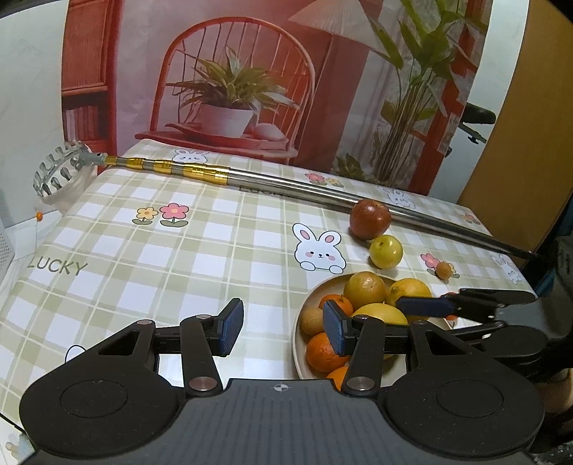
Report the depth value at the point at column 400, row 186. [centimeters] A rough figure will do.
Close to 83 centimeters.
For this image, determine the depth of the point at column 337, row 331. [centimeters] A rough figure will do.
Maybe 11 centimeters.
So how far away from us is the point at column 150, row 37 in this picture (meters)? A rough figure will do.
The point at column 150, row 37 sits about 0.46 meters away.
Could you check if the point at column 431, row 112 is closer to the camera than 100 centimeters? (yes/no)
yes
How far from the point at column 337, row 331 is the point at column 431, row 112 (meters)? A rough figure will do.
The distance is about 0.84 meters.
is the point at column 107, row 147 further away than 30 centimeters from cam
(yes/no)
yes
